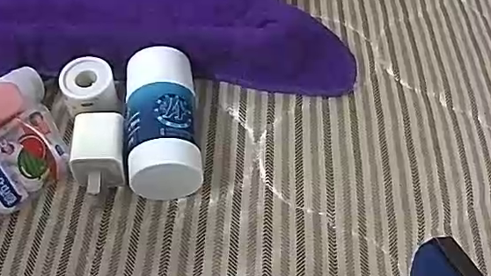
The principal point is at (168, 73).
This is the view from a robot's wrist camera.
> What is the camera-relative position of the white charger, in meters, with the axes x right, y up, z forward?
(-0.042, -0.034, 0.258)
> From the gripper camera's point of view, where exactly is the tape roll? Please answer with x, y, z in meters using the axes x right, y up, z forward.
(-0.052, 0.000, 0.291)
